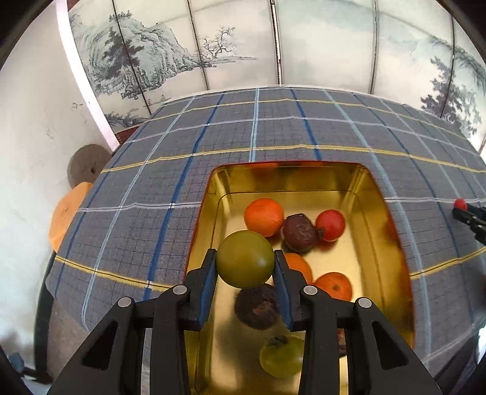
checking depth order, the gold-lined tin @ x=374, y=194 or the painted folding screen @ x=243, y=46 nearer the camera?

The gold-lined tin

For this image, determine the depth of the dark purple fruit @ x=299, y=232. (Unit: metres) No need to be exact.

Approximately 0.16 metres

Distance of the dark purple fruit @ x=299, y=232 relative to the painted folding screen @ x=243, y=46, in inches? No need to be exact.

Approximately 38 inches

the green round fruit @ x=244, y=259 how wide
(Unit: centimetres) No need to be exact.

Approximately 3 centimetres

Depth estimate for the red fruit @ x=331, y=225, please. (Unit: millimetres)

Approximately 163 millimetres

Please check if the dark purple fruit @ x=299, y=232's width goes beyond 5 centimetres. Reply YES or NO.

NO

